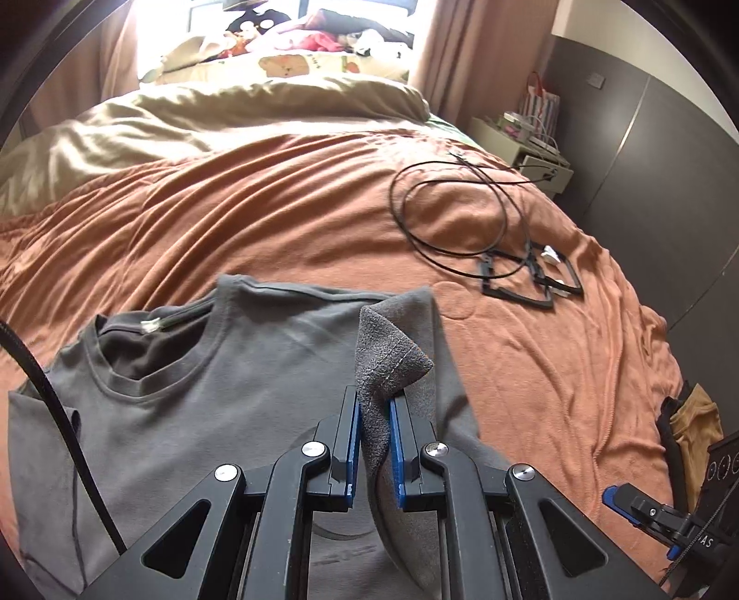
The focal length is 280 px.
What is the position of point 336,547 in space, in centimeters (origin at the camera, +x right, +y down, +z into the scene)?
(-2.3, 14.8, 14.3)

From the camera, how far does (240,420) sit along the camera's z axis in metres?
0.19

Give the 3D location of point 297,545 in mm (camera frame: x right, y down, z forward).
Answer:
(-16, 48, 45)

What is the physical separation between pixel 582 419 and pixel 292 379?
28.7 centimetres

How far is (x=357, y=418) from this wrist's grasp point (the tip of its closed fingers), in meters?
0.03

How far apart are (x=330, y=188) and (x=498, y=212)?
9.54 inches

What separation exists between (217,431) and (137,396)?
0.09 m

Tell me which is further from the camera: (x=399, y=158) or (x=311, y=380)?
(x=399, y=158)

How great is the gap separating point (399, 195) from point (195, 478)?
38.1cm

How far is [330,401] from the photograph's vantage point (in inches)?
8.20

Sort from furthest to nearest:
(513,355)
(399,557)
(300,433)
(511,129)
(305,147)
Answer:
(511,129) > (305,147) > (513,355) > (300,433) > (399,557)

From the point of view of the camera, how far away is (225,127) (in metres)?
0.49

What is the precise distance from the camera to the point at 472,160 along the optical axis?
0.45 meters

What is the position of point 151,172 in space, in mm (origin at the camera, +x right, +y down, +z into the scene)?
(-383, -258, 338)

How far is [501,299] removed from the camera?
1.021 feet

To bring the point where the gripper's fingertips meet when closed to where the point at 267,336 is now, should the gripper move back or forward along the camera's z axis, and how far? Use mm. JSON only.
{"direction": "forward", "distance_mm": 104}

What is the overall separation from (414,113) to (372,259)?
2.031 feet

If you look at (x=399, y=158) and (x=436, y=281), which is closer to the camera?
(x=436, y=281)

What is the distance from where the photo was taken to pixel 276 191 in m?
0.32

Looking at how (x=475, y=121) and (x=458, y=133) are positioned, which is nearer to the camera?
(x=458, y=133)

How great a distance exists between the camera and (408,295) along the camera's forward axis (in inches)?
8.07

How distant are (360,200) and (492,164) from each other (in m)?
0.34

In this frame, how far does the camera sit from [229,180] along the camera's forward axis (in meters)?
0.32

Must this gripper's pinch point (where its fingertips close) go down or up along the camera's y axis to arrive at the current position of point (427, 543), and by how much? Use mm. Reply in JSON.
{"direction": "down", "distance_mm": 81}

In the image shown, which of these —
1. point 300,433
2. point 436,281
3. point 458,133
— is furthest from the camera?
point 458,133

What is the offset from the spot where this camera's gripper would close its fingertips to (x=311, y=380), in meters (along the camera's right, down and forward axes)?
(-0.046, 0.012, 0.087)

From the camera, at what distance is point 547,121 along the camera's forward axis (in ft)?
3.01
